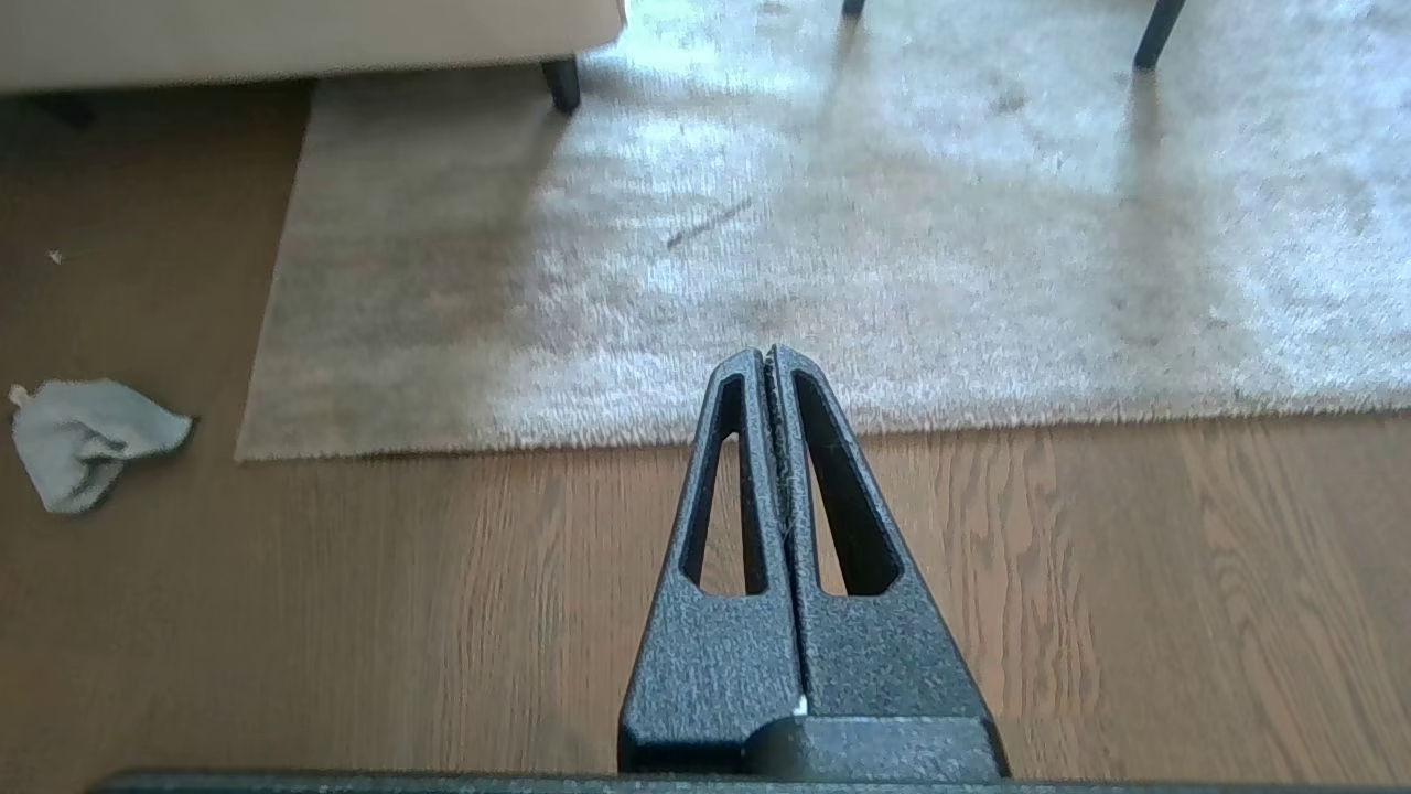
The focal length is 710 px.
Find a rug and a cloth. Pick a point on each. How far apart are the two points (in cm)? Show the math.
Rug: pixel (1051, 238), depth ≈ 79.4 cm
Cloth: pixel (90, 426), depth ≈ 70.8 cm
Difference in the image plane ≈ 102.8 cm
Depth difference = 79.4 - 70.8 = 8.6 cm
Total distance = sqrt(difference in the image plane^2 + depth difference^2) = sqrt(102.8^2 + 8.6^2) = 103.2 cm
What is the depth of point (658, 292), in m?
0.790
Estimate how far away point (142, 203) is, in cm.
88.3
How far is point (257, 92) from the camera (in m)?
0.934
